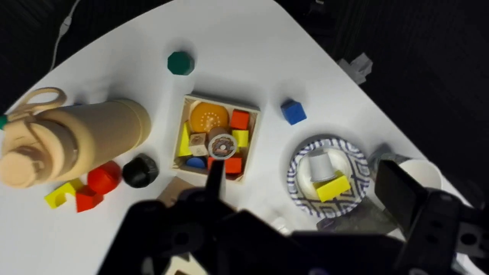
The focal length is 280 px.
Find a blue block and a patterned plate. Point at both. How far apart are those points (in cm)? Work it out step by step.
Blue block: at (292, 111), depth ≈ 46.2 cm
Patterned plate: at (335, 207), depth ≈ 52.9 cm
Gap in the image plane ≈ 19.8 cm
Depth gap = 52.9 − 46.2 = 6.7 cm
Total distance = √(gap in the image plane² + depth gap²) = √(19.8² + 6.7²) = 20.9 cm
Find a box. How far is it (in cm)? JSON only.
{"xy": [192, 99], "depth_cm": 48.9}
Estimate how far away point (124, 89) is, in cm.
52.0
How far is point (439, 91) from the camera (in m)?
1.321
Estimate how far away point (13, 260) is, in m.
0.586
